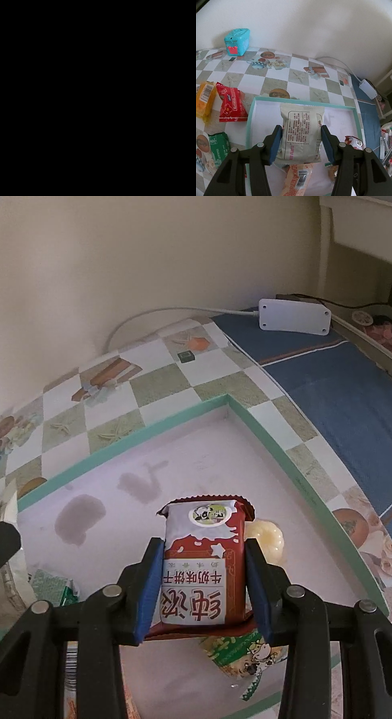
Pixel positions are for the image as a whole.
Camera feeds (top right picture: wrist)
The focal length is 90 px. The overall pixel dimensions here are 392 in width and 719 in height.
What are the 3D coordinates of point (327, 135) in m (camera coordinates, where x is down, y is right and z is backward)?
(0.040, 0.036, -0.088)

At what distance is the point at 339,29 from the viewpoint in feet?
0.794

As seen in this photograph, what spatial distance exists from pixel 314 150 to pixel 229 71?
0.302 meters

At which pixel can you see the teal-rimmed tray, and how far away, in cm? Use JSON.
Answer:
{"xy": [249, 114], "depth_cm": 16.0}

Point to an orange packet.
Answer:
(204, 101)

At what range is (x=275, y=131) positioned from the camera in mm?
98

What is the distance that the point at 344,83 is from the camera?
0.348m

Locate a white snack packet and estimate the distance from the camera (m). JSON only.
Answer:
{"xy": [303, 132], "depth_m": 0.106}

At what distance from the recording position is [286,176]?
12.5 centimetres

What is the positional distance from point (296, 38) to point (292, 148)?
34.5cm

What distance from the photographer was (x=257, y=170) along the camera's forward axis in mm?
46

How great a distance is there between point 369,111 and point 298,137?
0.402 metres

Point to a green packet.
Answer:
(219, 149)

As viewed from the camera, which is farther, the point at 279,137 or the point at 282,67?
the point at 282,67

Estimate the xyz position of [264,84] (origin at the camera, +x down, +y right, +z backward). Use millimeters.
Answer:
(-35, -78, -239)

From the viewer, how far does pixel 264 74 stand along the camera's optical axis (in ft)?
0.843

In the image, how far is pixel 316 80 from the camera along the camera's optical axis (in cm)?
30.5

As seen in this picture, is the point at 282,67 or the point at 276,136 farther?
the point at 282,67

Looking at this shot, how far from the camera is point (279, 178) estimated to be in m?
0.132

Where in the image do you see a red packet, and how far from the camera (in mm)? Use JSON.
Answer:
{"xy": [231, 104], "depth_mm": 143}

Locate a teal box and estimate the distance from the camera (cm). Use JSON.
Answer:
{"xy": [237, 41], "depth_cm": 21.3}

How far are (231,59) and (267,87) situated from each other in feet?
0.631

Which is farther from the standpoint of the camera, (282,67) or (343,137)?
(282,67)
